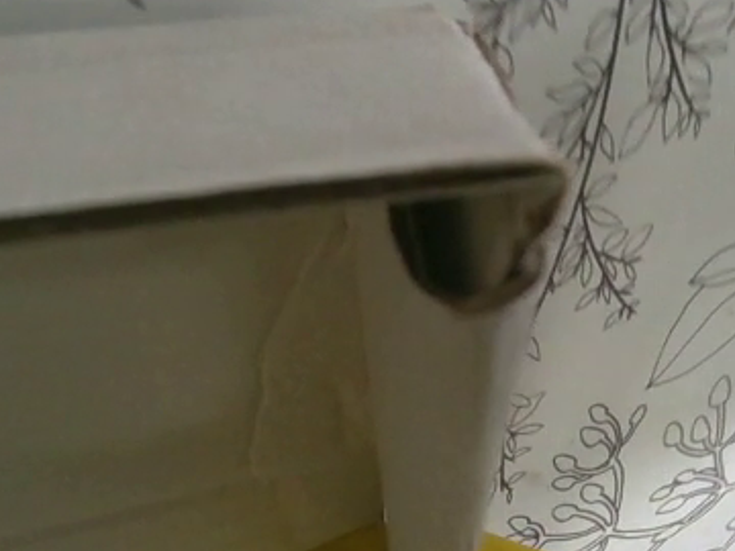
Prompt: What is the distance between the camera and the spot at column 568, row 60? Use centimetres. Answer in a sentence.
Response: The estimated depth of the spot at column 568, row 60 from the camera is 8.2 centimetres.

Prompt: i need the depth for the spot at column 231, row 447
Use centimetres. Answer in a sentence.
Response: Measured from the camera, the spot at column 231, row 447 is 9.2 centimetres away.

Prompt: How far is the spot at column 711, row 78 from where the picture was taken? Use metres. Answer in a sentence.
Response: The spot at column 711, row 78 lies at roughly 0.090 metres from the camera.

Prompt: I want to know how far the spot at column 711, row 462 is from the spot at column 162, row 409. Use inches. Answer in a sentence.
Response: The distance of the spot at column 711, row 462 from the spot at column 162, row 409 is about 3.6 inches.

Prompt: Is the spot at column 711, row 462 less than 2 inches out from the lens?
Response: No.

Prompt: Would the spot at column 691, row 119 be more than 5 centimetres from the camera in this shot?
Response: Yes.

